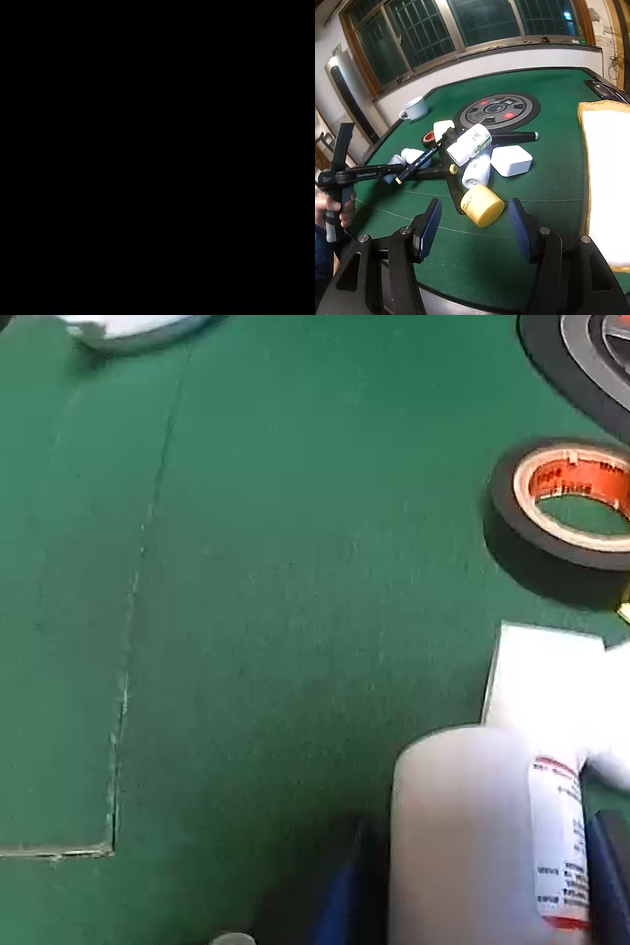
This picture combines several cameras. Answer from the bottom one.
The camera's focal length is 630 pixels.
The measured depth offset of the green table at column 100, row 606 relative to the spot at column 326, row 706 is 2.4 cm.
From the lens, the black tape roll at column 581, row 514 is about 18.0 cm away.
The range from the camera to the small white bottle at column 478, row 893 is 8.7 cm.
